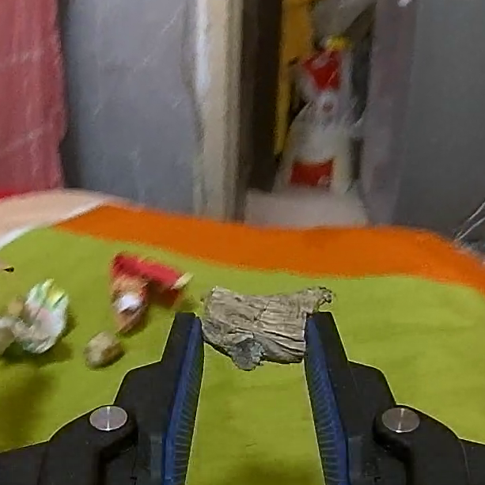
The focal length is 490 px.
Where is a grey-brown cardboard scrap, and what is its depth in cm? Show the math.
Position in the image: (263, 319)
Endpoints: (266, 363), (267, 295)
Apparent span = √((267 - 266)² + (363 - 295)²) = 68 px
Real span ≈ 1.8 cm
Distance = focal length × real span / apparent span = 490 × 1.8 / 68 = 13.0 cm
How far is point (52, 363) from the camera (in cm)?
23.4
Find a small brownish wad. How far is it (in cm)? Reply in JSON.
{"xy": [103, 350], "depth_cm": 23.7}
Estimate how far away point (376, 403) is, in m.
0.08
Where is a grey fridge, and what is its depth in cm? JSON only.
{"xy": [481, 70], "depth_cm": 96.5}
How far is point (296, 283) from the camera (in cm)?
29.8
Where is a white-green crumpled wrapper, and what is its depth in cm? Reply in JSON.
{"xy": [30, 319], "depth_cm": 23.5}
